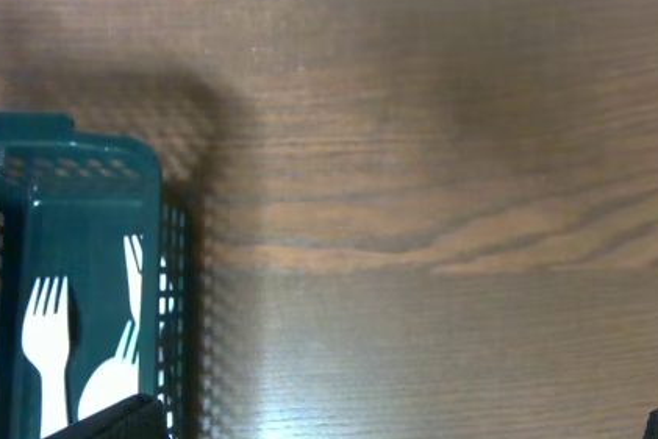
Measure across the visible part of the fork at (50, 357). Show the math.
Real span: about 2.3 cm
Endpoints: (27, 358), (68, 357)
Span in pixels = sqrt((68 - 27)^2 + (358 - 357)^2) = 41 px
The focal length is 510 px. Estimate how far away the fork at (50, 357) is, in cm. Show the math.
Distance from the camera = focal length * real span / span in pixels = 510 * 2.3 / 41 = 28.6 cm
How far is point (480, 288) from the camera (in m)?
0.323
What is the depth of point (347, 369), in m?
0.315
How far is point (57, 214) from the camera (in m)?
0.308
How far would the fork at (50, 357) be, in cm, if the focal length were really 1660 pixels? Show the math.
Distance from the camera = focal length * real span / span in pixels = 1660 * 2.3 / 41 = 93.1 cm
